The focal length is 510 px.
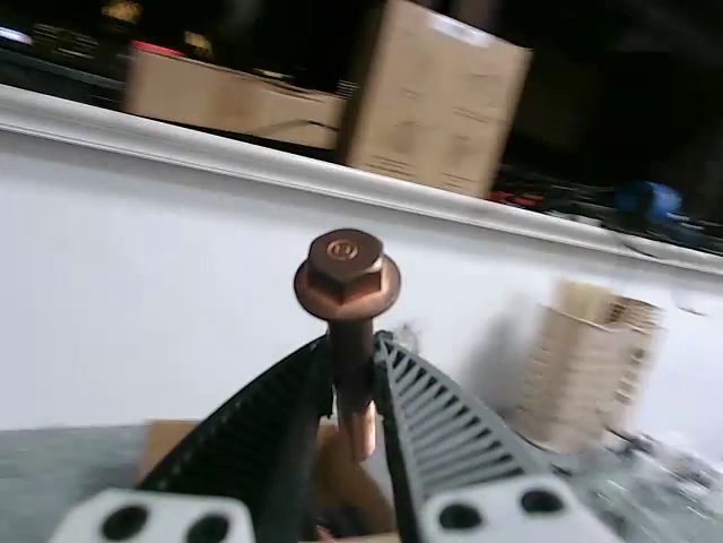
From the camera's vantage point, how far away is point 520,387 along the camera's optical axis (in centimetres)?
72.8

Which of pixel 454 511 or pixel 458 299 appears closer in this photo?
pixel 454 511

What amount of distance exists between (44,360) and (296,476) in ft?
1.347

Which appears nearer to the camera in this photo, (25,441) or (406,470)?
(406,470)

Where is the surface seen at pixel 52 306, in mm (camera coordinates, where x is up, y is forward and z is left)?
(-26, 410, 248)

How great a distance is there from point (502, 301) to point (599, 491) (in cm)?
24.2

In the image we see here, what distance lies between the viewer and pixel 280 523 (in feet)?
0.273

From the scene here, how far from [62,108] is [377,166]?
11.42 inches

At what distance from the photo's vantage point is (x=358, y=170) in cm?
53.0

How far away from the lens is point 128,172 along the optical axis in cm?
41.5

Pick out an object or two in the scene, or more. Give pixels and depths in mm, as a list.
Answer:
- copper bolt (348, 296): 103 mm

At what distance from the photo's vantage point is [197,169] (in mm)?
441

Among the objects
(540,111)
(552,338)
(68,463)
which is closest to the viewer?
(68,463)

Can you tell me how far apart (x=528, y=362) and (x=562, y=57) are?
1.426ft

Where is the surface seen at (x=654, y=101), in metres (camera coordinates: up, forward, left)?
(0.271, 0.805, -0.460)

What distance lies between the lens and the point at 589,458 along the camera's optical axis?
626mm

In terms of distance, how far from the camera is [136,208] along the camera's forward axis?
0.423 m

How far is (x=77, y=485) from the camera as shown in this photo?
365 millimetres
